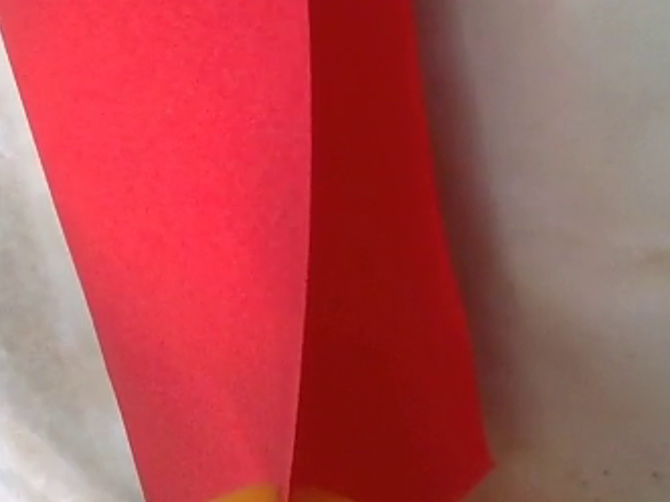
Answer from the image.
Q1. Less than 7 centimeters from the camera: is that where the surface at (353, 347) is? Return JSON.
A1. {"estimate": false}

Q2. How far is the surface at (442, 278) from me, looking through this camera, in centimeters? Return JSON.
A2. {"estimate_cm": 8.6}

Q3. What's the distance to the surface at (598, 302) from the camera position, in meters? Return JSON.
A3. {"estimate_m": 0.076}

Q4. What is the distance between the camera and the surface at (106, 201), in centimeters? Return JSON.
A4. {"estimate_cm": 13.2}

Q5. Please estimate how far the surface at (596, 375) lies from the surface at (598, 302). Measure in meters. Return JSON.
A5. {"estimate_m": 0.008}

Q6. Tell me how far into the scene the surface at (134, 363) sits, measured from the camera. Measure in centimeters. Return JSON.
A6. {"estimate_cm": 14.5}

